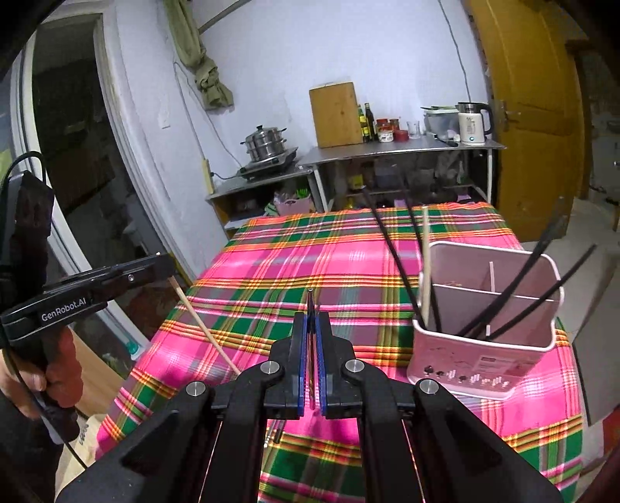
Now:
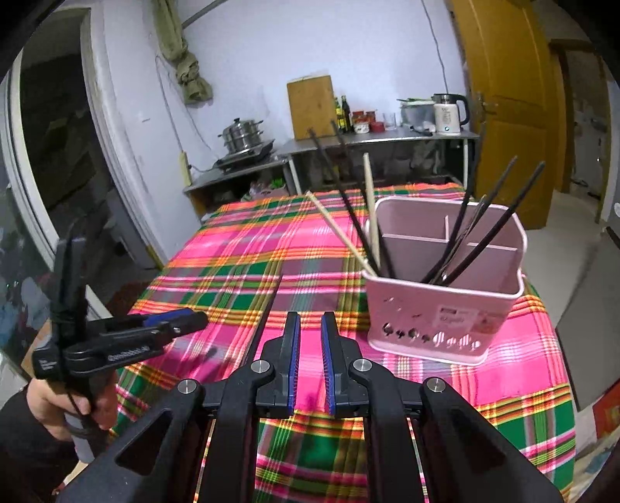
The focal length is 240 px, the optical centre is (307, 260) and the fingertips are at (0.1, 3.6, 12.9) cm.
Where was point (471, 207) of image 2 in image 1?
[516, 253]
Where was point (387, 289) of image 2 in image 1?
[435, 341]
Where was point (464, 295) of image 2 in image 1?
[505, 348]
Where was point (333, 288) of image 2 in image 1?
[372, 321]
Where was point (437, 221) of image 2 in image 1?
[483, 266]
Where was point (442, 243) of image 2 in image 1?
[488, 294]
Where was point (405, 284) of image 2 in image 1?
[454, 338]
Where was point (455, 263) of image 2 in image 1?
[500, 317]
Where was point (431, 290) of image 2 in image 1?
[477, 344]
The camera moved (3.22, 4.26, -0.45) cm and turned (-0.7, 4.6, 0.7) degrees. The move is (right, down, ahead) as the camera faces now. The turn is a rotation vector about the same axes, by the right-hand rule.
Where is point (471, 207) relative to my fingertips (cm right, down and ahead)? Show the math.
Match in image 1: (516, 253)
Lens distortion: too large to triangulate
Estimated depth: about 19.5 cm
Right of the camera: about 16.4 cm
Down from the camera: about -5.2 cm
From the fingertips = (right, down, depth) - fingertips = (16.4, -5.2, 19.5) - (0.1, 3.6, 12.9) = (16.3, -8.8, 6.6) cm
Between the fingers? no
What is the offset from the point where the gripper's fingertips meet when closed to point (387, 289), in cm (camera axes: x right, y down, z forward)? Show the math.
Match in image 1: (435, 341)
Lens distortion: too large to triangulate
Estimated depth: about 19.1 cm
Right of the camera: about 6.7 cm
Down from the camera: about 2.4 cm
From the fingertips = (right, down, depth) - fingertips = (6.7, 2.4, 19.1) - (0.1, 3.6, 12.9) = (6.6, -1.2, 6.2) cm
Between the fingers? no
